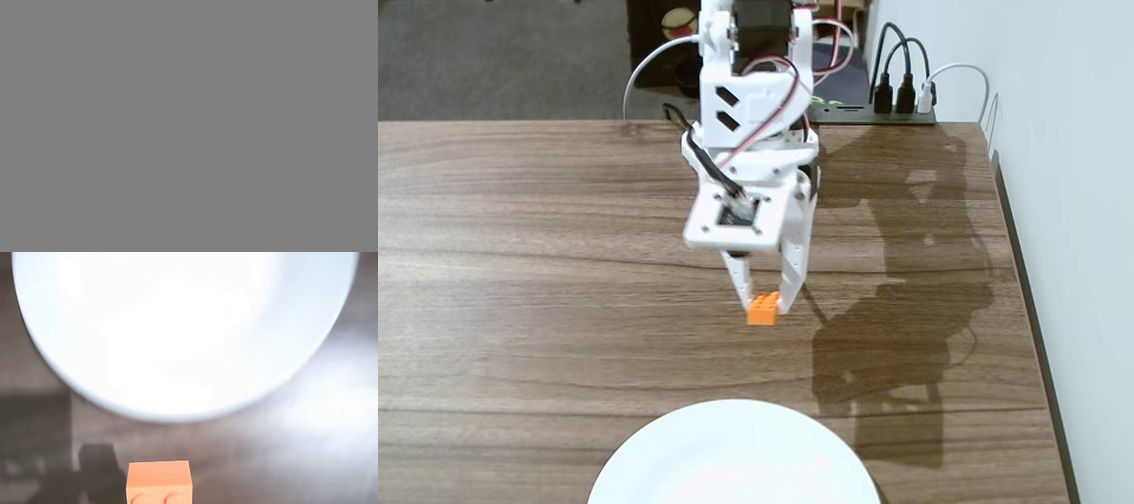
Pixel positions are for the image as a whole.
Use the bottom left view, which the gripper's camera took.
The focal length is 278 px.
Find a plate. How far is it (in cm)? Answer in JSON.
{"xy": [181, 304], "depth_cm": 17.8}
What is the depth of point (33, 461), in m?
0.192
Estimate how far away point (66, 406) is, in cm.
19.3
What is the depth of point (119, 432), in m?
0.185
